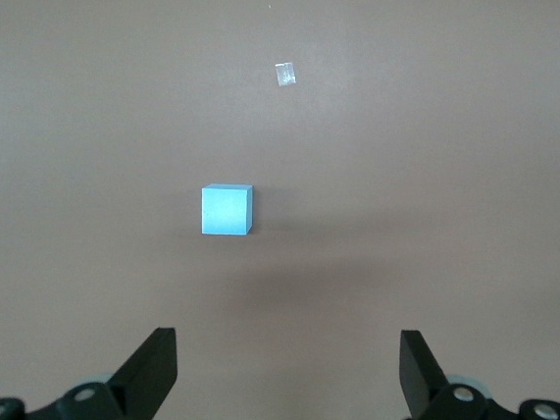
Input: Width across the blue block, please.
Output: 0.066 m
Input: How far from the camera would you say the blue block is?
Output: 0.496 m
